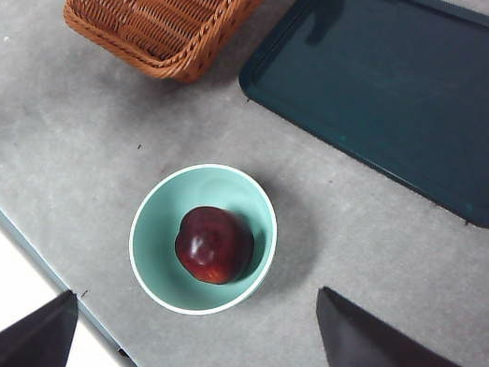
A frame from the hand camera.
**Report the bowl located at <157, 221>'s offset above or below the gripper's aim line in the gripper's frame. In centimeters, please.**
7.4cm down

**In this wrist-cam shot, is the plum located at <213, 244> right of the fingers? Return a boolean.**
true

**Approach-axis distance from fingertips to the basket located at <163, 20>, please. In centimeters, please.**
41.5cm

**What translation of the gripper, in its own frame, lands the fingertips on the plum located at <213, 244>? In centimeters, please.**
1.2cm right; 7.2cm down; 17.7cm forward

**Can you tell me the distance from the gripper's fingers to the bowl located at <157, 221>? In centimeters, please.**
23.8cm

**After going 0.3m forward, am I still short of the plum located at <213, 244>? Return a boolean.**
false

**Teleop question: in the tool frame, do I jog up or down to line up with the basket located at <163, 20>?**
up

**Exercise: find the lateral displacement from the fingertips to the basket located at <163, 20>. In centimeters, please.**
3.8cm left

